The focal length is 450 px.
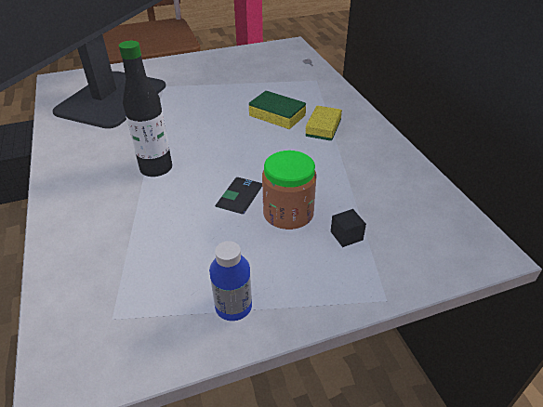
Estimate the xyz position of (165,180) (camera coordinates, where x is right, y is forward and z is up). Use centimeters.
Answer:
(-18.8, 80.9, 4.1)

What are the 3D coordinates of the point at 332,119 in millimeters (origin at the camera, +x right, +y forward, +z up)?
(122, 910, 169)

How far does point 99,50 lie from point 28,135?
4.029ft

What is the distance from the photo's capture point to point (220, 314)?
1.928ft

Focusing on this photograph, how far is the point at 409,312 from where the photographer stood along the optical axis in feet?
1.96

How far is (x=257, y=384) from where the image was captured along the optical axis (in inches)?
53.32

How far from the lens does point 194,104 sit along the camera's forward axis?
39.84 inches

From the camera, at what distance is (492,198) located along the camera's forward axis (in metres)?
0.93

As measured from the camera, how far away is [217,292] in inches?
21.95

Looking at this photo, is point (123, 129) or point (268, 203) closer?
point (268, 203)

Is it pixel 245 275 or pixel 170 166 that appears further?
pixel 170 166

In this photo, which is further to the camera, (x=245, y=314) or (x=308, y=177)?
(x=308, y=177)

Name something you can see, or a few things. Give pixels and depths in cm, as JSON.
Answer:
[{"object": "monitor", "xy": [55, 29], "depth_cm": 83.4}, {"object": "bottle", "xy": [231, 282], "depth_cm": 53.8}, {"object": "card", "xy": [239, 195], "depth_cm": 77.6}]

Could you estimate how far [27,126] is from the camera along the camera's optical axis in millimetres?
2028

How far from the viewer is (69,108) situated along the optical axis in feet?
3.23

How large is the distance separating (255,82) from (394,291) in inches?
25.91

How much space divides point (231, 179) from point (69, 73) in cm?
60.7

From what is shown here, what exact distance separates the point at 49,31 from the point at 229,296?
2.015ft
